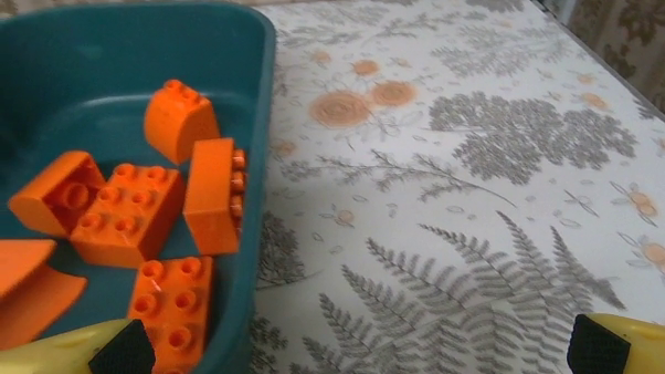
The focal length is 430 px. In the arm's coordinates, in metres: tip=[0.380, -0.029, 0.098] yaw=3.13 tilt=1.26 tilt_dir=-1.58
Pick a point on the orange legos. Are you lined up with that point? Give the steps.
Orange legos: pixel (122, 214)
Spot straight below the gripper: below the image
Error right in the image ≈ -0.108 m
Error up in the image ≈ 0.089 m
Image right, in the arm's axes = (cos(yaw), sin(yaw)) = (cos(3.13), sin(3.13)) = (-1.000, 0.012)
Image up, in the arm's axes = (-sin(yaw), cos(yaw)) = (-0.012, -1.000)
Move = error right * image right + error up * image up = -0.108 * (-1.000, 0.012) + 0.089 * (-0.012, -1.000) = (0.107, -0.090) m
Target = tip + move = (0.380, -0.029) + (0.107, -0.090) = (0.487, -0.119) m
Distance to move = sqrt(0.107^2 + (-0.090)^2) = 0.140 m
Lined up (within 0.02 m)? 0.140 >= 0.02, so no
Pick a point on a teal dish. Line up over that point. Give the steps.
Teal dish: pixel (111, 53)
Spot straight below the gripper: below the image
Error right in the image ≈ -0.153 m
Error up in the image ≈ 0.205 m
Image right, in the arm's axes = (cos(yaw), sin(yaw)) = (cos(3.13), sin(3.13)) = (-1.000, 0.012)
Image up, in the arm's axes = (-sin(yaw), cos(yaw)) = (-0.012, -1.000)
Move = error right * image right + error up * image up = -0.153 * (-1.000, 0.012) + 0.205 * (-0.012, -1.000) = (0.151, -0.207) m
Target = tip + move = (0.380, -0.029) + (0.151, -0.207) = (0.531, -0.236) m
Distance to move = sqrt(0.151^2 + (-0.207)^2) = 0.256 m
Already lined up (within 0.02 m)? 0.256 >= 0.02, so no
